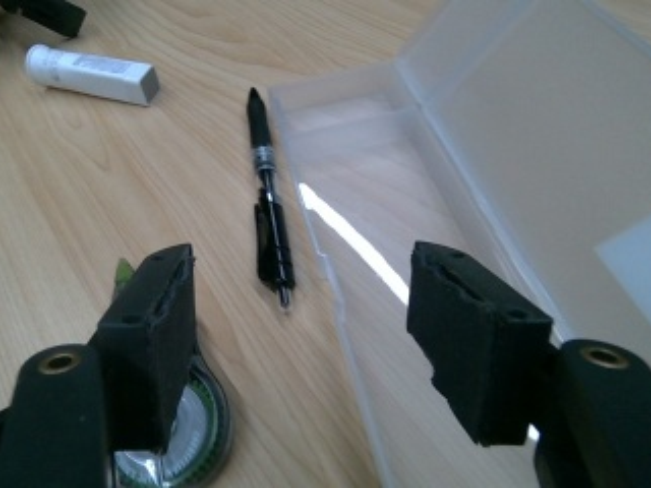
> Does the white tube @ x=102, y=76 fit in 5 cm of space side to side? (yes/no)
yes
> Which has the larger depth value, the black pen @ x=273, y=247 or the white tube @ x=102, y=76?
the white tube
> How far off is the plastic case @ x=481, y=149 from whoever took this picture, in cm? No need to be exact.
20 cm
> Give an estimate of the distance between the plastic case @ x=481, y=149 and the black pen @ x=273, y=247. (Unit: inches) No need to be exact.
4 in
